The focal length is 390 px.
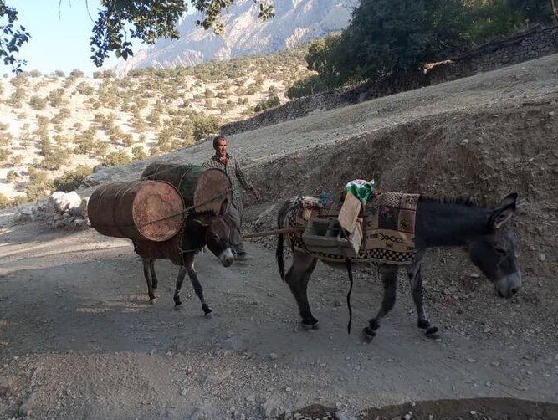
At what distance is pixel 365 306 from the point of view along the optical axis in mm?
5030

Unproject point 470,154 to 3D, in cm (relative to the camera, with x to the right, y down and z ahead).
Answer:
(275, -80, 564)

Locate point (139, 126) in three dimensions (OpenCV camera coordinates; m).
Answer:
(-17.07, -10.18, 47.72)

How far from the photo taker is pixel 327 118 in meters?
17.4

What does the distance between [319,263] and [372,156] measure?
7.71ft

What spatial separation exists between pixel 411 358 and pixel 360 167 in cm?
419

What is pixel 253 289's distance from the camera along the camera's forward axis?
5.84 m

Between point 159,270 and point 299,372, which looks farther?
point 159,270

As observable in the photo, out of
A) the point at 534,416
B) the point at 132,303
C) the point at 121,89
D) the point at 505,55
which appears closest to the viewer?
the point at 534,416

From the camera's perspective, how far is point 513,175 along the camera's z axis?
5.21 m

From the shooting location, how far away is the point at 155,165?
6027mm

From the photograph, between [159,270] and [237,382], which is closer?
[237,382]

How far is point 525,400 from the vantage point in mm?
3201

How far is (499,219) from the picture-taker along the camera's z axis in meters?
3.57

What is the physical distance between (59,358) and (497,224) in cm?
484

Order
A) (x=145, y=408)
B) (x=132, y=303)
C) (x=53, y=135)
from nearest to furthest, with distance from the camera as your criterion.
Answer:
(x=145, y=408) < (x=132, y=303) < (x=53, y=135)

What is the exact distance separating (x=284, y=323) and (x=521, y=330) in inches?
101

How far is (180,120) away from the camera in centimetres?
5033

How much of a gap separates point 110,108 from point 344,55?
3865cm

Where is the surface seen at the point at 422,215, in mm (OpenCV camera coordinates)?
(1429, 54, 3918)

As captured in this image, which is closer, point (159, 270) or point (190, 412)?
point (190, 412)

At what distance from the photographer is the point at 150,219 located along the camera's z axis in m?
4.49

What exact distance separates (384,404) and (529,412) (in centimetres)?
111
